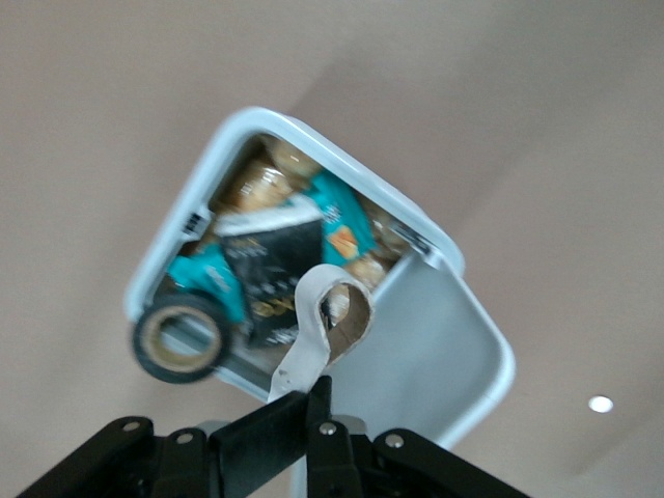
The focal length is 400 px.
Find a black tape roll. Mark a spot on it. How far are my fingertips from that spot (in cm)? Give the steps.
Where the fingertips would meet: at (308, 396), depth ≈ 16.4 cm
Black tape roll: at (190, 322), depth ≈ 23.8 cm
Ahead = object depth − fingertip depth = 23.8 − 16.4 = 7.4 cm
Right of the fingertips ≈ -7.5 cm
Down from the fingertips ≈ -1.7 cm
Total distance = √(ahead² + right² + down²) = √(7.4² + (-7.5)² + (-1.7)²) = 10.7 cm
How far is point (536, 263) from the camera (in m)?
0.338
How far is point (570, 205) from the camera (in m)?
0.321
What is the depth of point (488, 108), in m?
0.301
